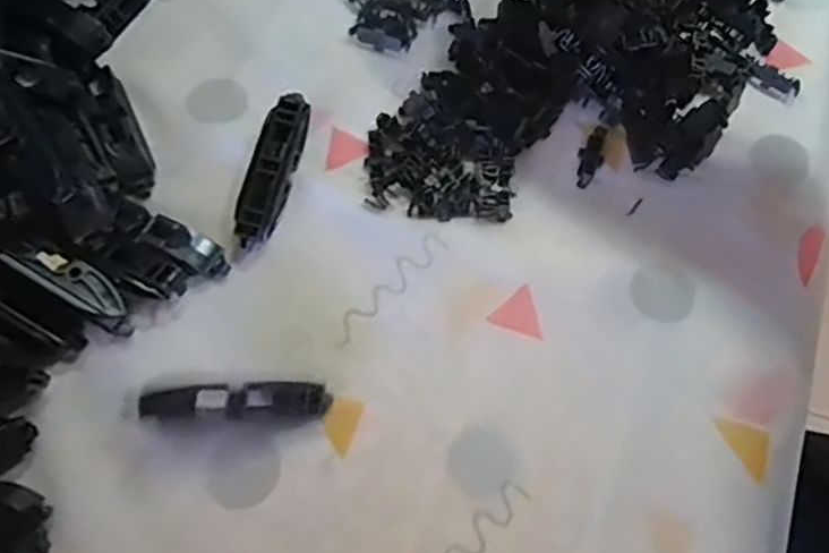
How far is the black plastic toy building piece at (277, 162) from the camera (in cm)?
36.5
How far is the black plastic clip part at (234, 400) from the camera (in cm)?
32.1
